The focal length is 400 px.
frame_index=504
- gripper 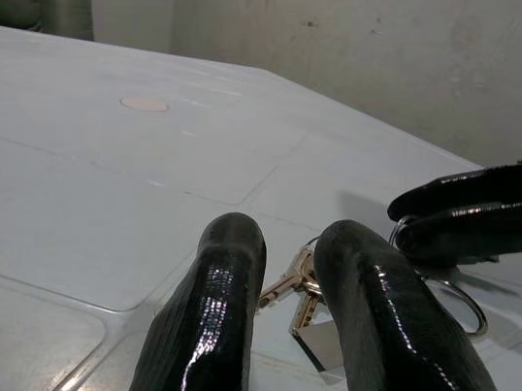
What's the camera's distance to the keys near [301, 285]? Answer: 0.196 m
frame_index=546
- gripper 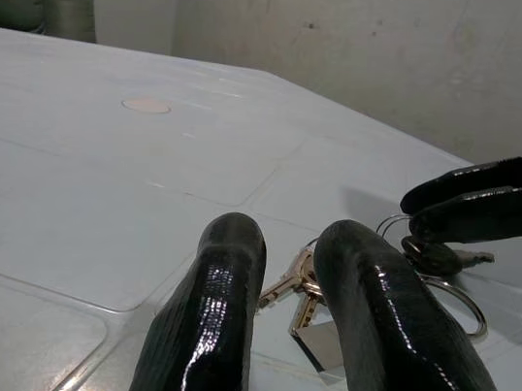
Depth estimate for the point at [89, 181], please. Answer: 0.247 m
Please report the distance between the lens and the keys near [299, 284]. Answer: 0.199 m
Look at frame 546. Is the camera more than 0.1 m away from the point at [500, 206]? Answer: yes
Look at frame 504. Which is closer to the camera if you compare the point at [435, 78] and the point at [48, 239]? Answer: the point at [48, 239]
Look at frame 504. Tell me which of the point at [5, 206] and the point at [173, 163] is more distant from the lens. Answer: the point at [173, 163]
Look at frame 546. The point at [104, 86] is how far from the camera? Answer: 0.456 m
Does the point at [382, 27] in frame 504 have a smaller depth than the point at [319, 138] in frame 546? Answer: no
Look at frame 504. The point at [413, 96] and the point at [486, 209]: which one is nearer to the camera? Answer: the point at [486, 209]
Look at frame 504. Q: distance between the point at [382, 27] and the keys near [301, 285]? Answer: 0.805 m
